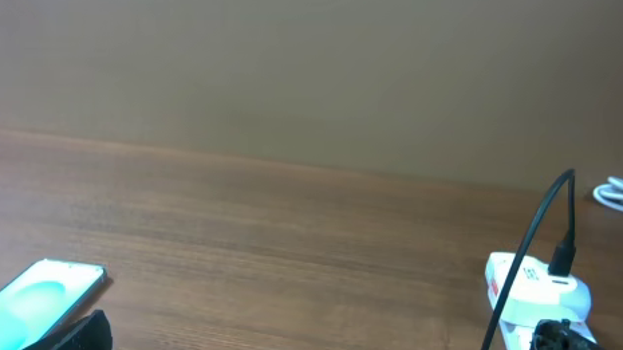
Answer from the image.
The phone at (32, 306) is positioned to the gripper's left.
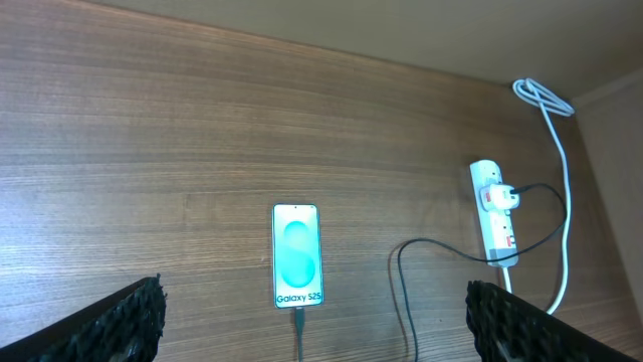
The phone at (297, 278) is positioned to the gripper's left.
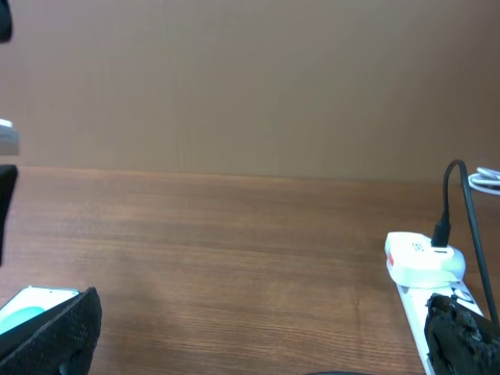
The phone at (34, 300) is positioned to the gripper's left.
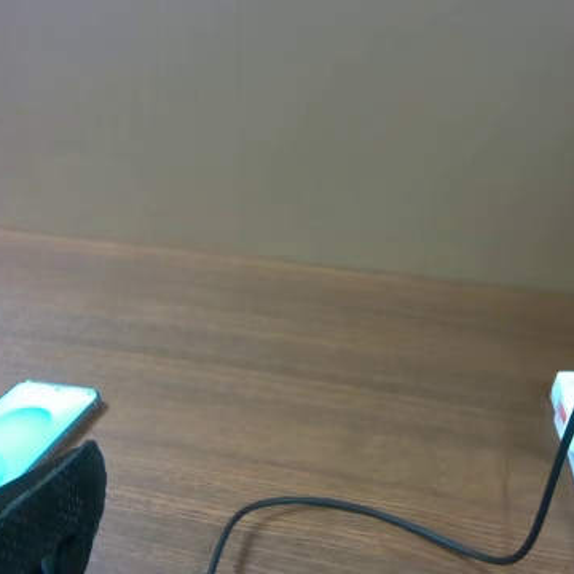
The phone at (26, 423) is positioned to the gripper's left.
